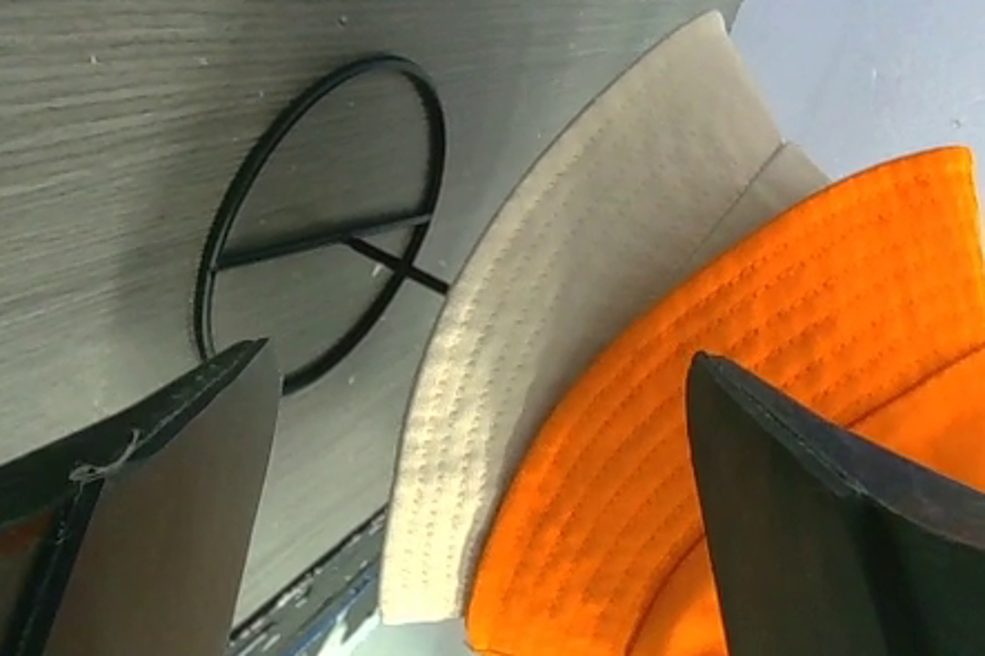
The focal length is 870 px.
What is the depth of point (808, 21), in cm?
79.5
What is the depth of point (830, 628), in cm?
8.7
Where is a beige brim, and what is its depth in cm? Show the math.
Pixel: (677, 163)
Edge pixels: (387, 522), (753, 86)
Size in pixels = √((753 - 387)² + (522 - 86)²) = 569 px
Physical size ≈ 16.3 cm
Distance = focal length · physical size / size in pixels = 870 · 16.3 / 569 = 24.9 cm
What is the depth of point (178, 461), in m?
0.101
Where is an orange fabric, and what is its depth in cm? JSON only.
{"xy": [854, 303], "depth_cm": 21.1}
